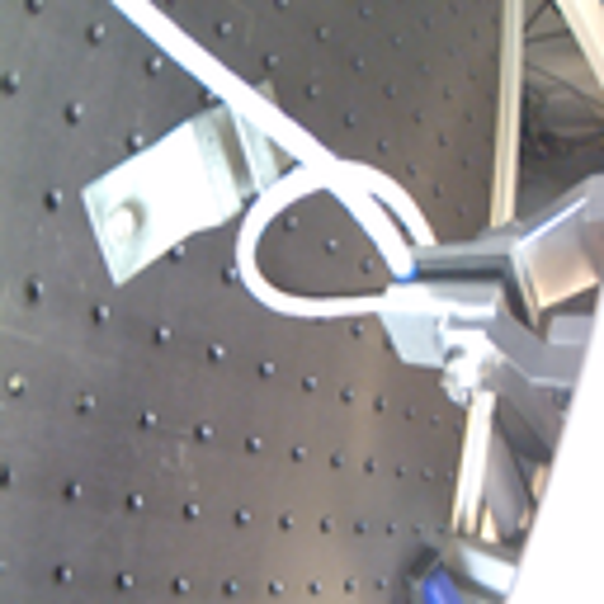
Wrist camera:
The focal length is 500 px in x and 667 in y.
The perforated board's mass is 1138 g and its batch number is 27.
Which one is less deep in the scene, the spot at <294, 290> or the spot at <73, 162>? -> The spot at <73, 162>
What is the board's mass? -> 1138 g
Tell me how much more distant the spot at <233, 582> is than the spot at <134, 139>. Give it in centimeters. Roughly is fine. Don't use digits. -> Three centimetres
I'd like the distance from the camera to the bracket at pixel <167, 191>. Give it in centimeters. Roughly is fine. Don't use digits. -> Eighteen centimetres
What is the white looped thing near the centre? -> A cable or cord
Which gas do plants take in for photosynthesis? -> Carbon dioxide
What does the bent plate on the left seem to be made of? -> Metal
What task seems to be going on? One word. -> Cabling
